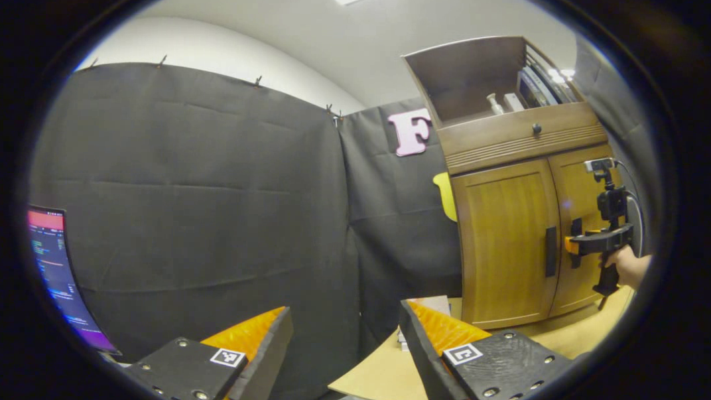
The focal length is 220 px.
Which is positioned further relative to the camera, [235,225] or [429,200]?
[429,200]

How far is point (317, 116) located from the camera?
1.350 metres

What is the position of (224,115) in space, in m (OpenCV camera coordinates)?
(-0.577, -0.433, 0.747)

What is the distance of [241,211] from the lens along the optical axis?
2.401 feet

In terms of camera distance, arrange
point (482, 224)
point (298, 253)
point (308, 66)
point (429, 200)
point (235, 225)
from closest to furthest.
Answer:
point (482, 224) < point (235, 225) < point (298, 253) < point (429, 200) < point (308, 66)

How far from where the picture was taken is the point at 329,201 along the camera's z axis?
1175 mm

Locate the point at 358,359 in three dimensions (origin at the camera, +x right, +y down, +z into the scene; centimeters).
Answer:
(4.0, 108.8, 93.8)

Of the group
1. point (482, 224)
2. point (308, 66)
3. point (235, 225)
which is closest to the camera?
point (482, 224)

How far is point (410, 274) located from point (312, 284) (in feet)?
1.899

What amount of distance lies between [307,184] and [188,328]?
0.933 m

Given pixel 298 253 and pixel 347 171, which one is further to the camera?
pixel 347 171

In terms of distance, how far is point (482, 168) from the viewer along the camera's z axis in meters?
0.512

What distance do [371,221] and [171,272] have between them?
1065 millimetres

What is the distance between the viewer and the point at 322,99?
6.938 feet

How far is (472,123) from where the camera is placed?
527 millimetres

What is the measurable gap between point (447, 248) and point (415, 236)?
202 millimetres

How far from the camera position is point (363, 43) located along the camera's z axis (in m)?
1.877

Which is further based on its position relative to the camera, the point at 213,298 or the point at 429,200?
the point at 429,200

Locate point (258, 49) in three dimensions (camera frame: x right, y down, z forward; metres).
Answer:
(-0.983, -1.819, 1.513)

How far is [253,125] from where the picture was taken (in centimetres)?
88.1

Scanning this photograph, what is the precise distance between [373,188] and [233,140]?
0.842 m

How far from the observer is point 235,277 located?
0.629 meters

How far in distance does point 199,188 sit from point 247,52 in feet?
6.042
